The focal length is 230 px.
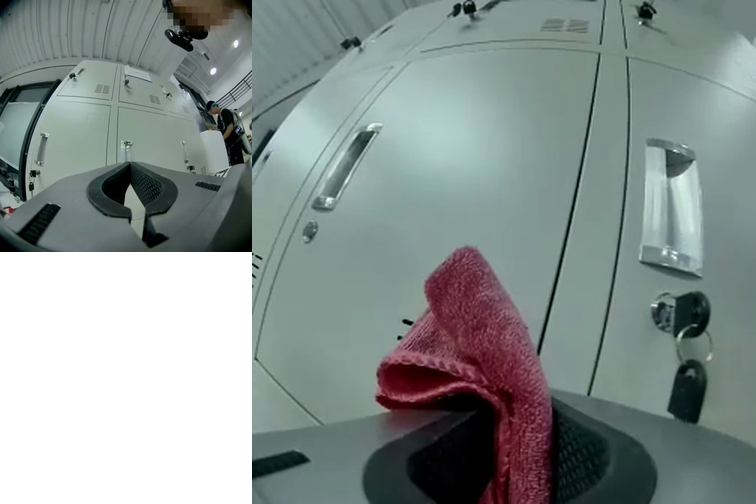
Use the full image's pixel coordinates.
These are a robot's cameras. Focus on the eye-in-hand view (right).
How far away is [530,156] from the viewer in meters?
0.161

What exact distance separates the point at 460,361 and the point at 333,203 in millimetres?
201

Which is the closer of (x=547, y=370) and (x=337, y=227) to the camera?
(x=547, y=370)

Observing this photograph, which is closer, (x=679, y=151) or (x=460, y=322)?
(x=460, y=322)

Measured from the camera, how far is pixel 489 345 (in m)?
0.077

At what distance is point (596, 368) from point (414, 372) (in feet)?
0.295

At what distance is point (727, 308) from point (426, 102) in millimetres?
311

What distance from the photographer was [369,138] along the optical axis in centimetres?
21.5

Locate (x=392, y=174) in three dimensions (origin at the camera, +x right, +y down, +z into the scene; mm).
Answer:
(-95, -67, 184)

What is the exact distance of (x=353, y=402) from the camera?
0.390 ft

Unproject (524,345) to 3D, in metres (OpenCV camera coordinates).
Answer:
(0.007, 0.034, 0.078)

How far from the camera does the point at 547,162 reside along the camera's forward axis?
15.7cm

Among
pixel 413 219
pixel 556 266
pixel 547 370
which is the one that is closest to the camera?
pixel 547 370

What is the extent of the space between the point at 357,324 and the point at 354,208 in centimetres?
9.9

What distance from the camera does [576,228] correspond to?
0.134m

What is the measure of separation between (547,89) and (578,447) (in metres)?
0.256

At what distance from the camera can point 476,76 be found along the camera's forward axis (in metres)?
0.220

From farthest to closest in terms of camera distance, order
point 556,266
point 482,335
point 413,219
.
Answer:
1. point 413,219
2. point 556,266
3. point 482,335

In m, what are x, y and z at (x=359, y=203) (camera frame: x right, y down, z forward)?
(-0.125, -0.044, 0.180)

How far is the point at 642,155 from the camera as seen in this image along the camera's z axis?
0.146 metres

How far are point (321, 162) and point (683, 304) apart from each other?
355mm

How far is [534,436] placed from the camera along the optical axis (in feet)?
0.211

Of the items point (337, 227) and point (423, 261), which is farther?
point (337, 227)
